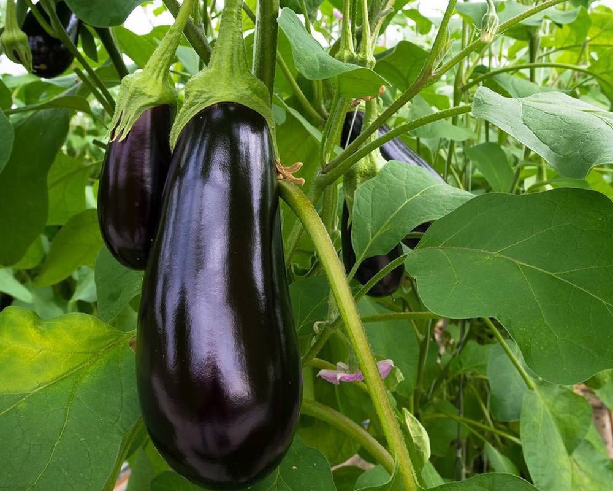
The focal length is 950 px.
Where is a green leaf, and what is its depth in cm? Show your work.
Location: (398, 207)
Endpoints: (351, 234), (442, 181)
Size in the image = √((442 - 351)² + (234 - 181)²) = 105 px
Actual size ≈ 6.8 cm
Distance = focal length · actual size / size in the image = 950 · 6.8 / 105 = 61.5 cm
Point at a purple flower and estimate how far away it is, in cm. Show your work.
Location: (353, 375)
Endpoints: (317, 376), (393, 367)
Size in the image = √((393 - 317)² + (376 - 367)²) = 77 px
Actual size ≈ 5.1 cm
Distance = focal length · actual size / size in the image = 950 · 5.1 / 77 = 62.9 cm
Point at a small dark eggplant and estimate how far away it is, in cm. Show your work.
Location: (135, 186)
Endpoints: (120, 261), (152, 108)
Size in the image = √((152 - 120)² + (261 - 108)²) = 156 px
Actual size ≈ 9.1 cm
Distance = focal length · actual size / size in the image = 950 · 9.1 / 156 = 55.4 cm
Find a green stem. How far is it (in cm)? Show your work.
Location: (377, 142)
Endpoints: (317, 177), (469, 105)
Size in the image = √((469 - 317)² + (177 - 105)²) = 168 px
Actual size ≈ 10.0 cm
Distance = focal length · actual size / size in the image = 950 · 10.0 / 168 = 56.5 cm
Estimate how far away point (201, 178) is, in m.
0.489
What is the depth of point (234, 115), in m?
0.518
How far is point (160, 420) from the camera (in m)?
0.467
